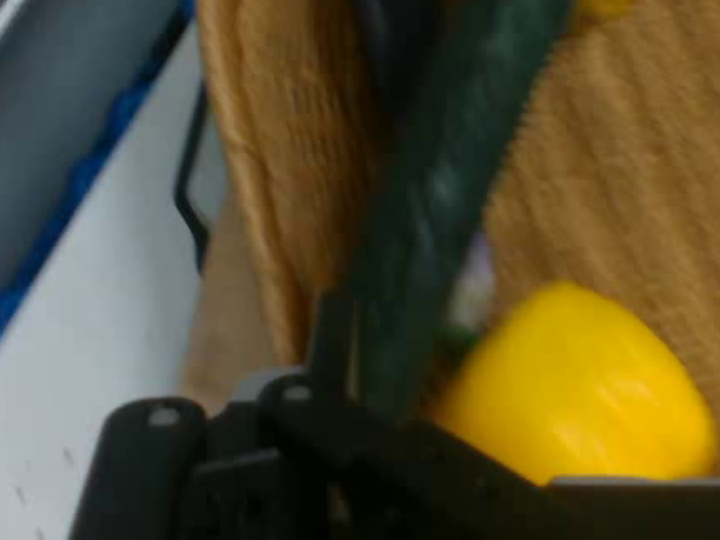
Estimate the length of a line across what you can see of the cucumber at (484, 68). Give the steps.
True size ≈ 3.3 cm
Edge pixels: (436, 50), (531, 87)
Size in the image = sqrt((531 - 436)^2 + (87 - 50)^2) = 102 px
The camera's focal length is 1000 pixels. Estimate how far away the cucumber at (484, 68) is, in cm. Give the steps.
Distance from the camera = focal length * true size / size in the image = 1000 * 3.3 / 102 = 32.4 cm
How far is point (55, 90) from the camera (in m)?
0.678
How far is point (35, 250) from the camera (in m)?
0.692
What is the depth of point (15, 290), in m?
0.658
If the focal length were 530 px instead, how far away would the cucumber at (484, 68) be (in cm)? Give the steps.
Distance from the camera = focal length * true size / size in the image = 530 * 3.3 / 102 = 17.1 cm
